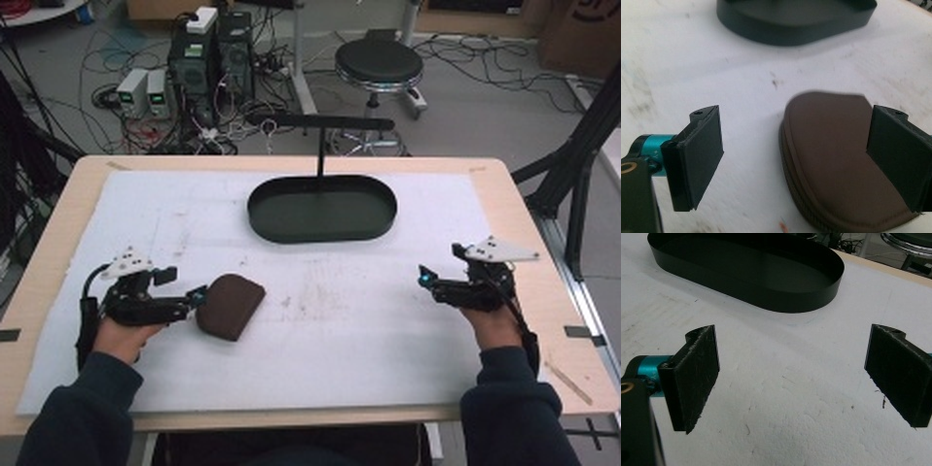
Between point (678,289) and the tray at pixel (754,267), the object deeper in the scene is the tray at pixel (754,267).
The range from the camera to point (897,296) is 0.30 m.
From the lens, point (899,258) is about 1.85 m away.
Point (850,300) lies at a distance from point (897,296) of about 0.07 m.
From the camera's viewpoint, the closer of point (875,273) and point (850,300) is point (850,300).
